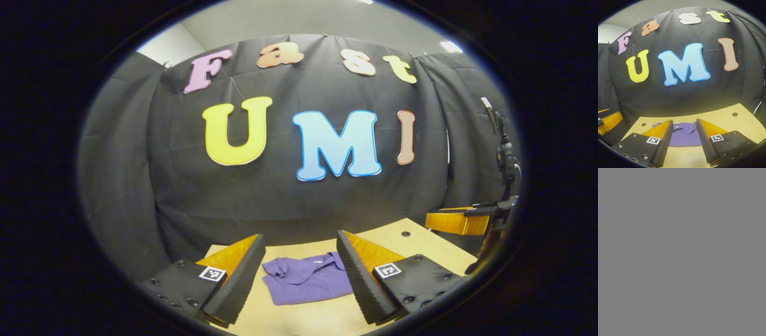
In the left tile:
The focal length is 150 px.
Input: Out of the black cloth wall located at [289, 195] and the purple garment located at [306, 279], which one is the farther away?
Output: the black cloth wall
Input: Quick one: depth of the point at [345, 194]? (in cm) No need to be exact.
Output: about 58 centimeters
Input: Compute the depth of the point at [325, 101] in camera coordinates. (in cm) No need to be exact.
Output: about 52 centimeters
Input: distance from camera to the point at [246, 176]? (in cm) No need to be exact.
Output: about 53 centimeters
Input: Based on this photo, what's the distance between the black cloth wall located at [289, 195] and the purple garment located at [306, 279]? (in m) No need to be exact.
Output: about 0.35 meters
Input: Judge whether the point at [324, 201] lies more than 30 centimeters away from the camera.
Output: yes
